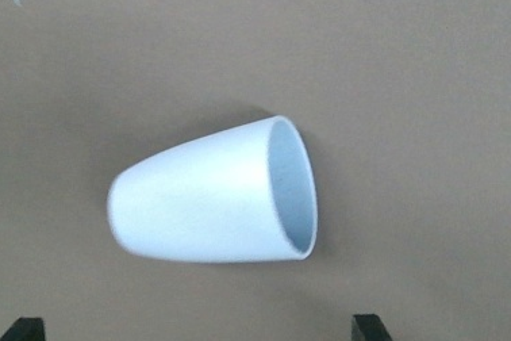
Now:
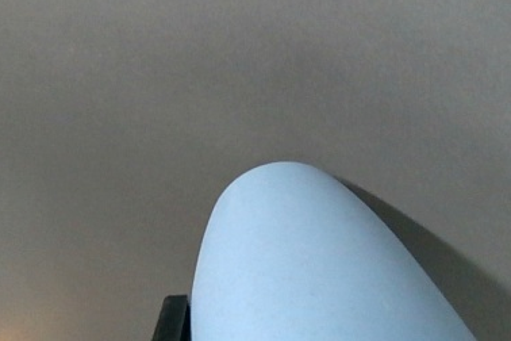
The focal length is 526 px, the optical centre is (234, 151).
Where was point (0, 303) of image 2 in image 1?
out of view
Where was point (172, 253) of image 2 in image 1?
[64, 228]
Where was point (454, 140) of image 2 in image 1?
hidden
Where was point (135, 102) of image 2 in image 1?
[24, 122]
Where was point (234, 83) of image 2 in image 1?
[106, 109]
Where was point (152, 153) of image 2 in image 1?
[41, 159]
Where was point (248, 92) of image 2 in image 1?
[117, 116]
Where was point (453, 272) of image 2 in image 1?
hidden
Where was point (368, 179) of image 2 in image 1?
hidden
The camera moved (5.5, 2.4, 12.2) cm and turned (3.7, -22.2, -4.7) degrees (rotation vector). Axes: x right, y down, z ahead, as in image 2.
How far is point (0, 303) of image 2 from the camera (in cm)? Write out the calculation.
Match in image 1: out of view, so can't triangulate
Estimated depth ≈ 38.8 cm
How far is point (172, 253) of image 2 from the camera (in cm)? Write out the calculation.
Match in image 1: (64, 228)
Lens distortion: small
Without the rotation = (64, 228) rotated by (-3.7, 22.2, 4.7) degrees = (266, 253)
Parallax in x = 266 - 172 = 94 px
Pixels from centre = 266 - 234 = 32 px
Depth = (focal length * move right - pixels from centre * move ahead) / parallax = (526 * 5.5 - 32 * 12.2) / 94 = (2893 - 390.4) / 94 = 2502.6 / 94 = 26.6 cm
